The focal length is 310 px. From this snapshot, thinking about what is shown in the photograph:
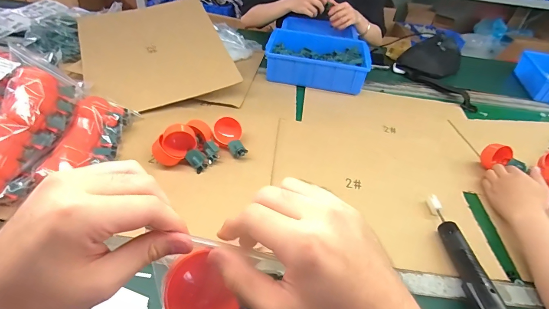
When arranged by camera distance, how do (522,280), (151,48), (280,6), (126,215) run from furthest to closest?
(280,6)
(151,48)
(522,280)
(126,215)

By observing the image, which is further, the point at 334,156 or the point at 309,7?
the point at 309,7

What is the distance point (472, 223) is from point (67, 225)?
658mm

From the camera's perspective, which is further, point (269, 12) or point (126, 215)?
point (269, 12)

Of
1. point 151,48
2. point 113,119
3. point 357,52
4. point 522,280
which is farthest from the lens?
point 357,52

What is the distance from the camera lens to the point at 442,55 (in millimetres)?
1057

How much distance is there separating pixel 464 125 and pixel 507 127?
0.369 ft

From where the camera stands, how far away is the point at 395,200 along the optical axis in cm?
62.6

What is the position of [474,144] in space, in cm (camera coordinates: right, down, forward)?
(51.6, -2.5, 80.7)

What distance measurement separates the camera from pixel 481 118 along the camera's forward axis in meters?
0.908

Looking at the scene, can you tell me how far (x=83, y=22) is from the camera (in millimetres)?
972

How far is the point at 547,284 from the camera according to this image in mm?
483

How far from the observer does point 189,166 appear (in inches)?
24.97

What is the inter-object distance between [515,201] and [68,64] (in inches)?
42.88

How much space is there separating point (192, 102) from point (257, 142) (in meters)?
0.220

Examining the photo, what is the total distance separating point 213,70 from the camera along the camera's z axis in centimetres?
84.9

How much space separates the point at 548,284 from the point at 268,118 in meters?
0.600

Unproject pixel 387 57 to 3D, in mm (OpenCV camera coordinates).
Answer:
(405, -348, 1129)

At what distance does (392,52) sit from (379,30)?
0.457 feet

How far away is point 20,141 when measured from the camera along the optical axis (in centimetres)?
51.3

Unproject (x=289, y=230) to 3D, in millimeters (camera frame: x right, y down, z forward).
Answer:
(9, 44, 184)

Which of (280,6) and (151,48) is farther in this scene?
(280,6)

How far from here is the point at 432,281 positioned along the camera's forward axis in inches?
19.39
